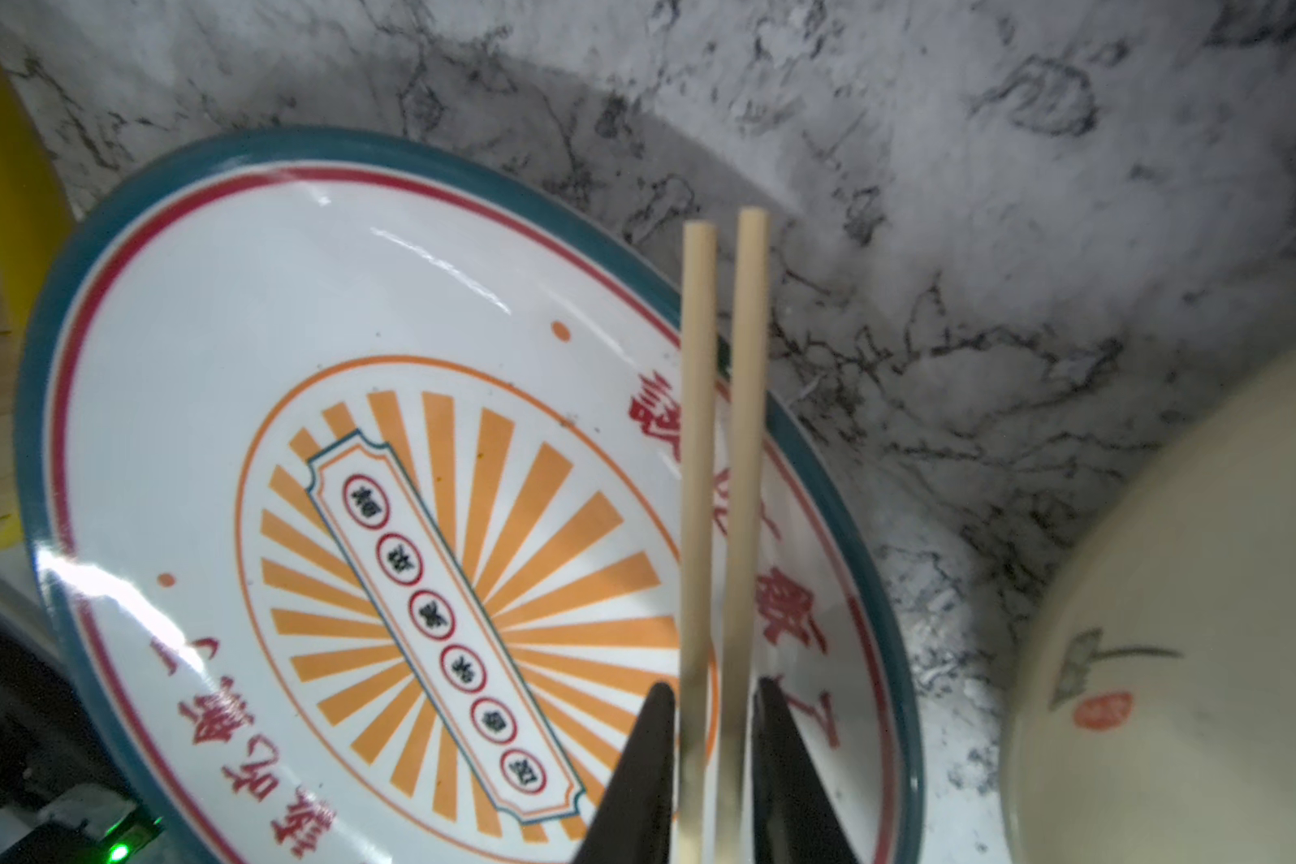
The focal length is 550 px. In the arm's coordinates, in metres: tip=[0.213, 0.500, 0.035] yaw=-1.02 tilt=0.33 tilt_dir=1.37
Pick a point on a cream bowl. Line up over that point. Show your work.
Cream bowl: pixel (1261, 608)
Where the gripper would land: (717, 718)
Gap right in the picture: about 0.083 m
Gap up in the picture: about 0.024 m
Picture right, in the arm's axes = (cos(yaw), sin(yaw)) = (cos(-1.02), sin(-1.02)) = (0.523, -0.852)
Picture up, in the arm's axes = (-sin(yaw), cos(yaw)) = (0.852, 0.523)
Move = gap right * picture right + gap up * picture up = 0.083 * (0.523, -0.852) + 0.024 * (0.852, 0.523) = (0.064, -0.058) m
Target = tip + move = (0.213, 0.500) + (0.064, -0.058) = (0.277, 0.442) m
Length of the move = sqrt(0.064^2 + (-0.058)^2) = 0.086 m
Lined up before the move (within 0.02 m)? 0.086 >= 0.02, so no
